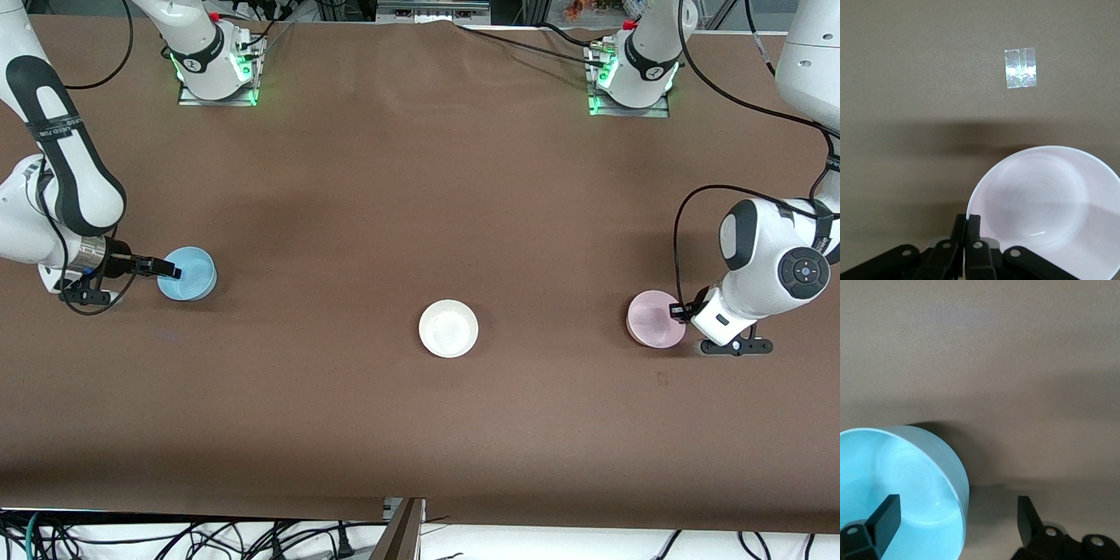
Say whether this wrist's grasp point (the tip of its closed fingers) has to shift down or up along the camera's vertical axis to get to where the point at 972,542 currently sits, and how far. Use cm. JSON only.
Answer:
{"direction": "down", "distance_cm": 4.8}

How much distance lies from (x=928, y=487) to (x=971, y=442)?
58 mm

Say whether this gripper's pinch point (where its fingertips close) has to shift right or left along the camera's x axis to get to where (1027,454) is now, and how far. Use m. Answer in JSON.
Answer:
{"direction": "right", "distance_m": 0.048}

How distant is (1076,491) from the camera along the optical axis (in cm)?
16.3

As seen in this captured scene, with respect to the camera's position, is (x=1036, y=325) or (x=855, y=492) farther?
(x=855, y=492)

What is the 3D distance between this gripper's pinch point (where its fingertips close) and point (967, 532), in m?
0.051

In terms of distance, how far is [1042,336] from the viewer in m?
0.142

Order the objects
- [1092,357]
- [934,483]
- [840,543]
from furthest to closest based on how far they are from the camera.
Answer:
[934,483] → [1092,357] → [840,543]

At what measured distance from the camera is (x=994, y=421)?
0.164 m

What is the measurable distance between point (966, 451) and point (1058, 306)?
116 millimetres

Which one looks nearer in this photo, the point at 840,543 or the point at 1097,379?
the point at 840,543

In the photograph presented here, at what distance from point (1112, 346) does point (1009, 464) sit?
0.332 ft

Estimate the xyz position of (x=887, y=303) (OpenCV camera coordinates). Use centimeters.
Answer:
(-6.7, -8.4, 16.1)

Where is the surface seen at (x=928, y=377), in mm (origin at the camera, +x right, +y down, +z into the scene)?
(-38, -32, 168)

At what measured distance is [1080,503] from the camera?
0.538ft

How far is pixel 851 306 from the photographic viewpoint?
16.9cm

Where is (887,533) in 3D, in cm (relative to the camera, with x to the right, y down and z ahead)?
(-5.4, 6.6, 12.9)

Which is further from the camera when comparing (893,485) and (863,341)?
(893,485)

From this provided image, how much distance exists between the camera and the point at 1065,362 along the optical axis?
0.143 m

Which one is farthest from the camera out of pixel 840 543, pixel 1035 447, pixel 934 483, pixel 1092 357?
pixel 934 483

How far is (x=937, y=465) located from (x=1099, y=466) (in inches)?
4.30

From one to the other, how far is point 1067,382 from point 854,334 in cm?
16.3

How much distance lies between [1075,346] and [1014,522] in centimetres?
13.9

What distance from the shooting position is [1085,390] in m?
0.144

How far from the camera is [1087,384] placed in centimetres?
14.3

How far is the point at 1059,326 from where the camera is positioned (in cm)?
13.8

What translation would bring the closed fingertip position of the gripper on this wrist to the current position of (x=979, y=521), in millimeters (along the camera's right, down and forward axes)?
(13, 25, 27)
